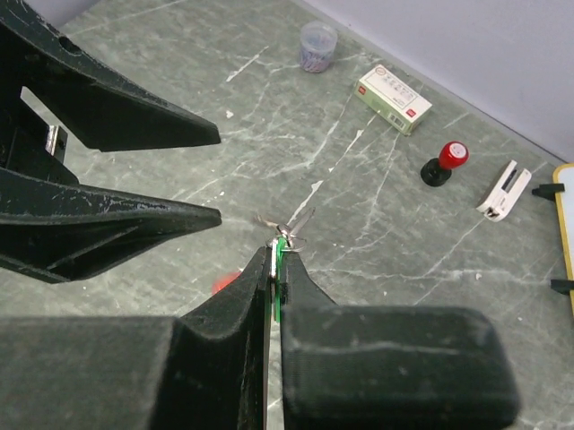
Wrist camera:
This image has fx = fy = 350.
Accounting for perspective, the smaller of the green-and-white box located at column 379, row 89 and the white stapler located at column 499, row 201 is the white stapler.
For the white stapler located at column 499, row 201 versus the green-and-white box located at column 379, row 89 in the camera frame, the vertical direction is down.
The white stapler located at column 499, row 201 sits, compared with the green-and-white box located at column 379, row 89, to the right in the photo.
